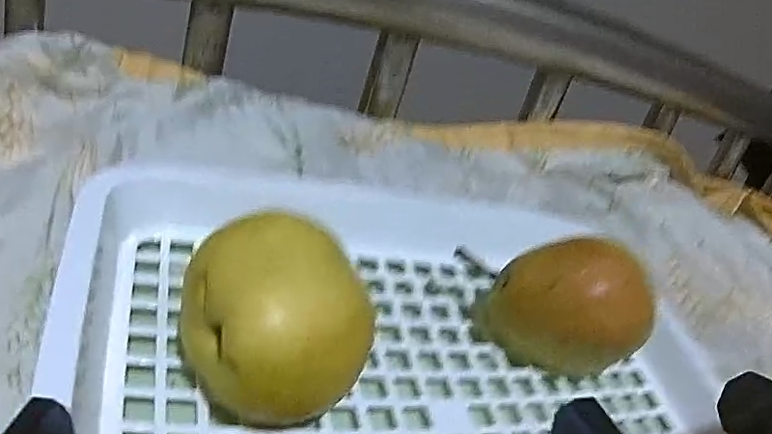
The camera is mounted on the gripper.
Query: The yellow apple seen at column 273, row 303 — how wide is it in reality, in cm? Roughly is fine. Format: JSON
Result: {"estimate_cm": 6}
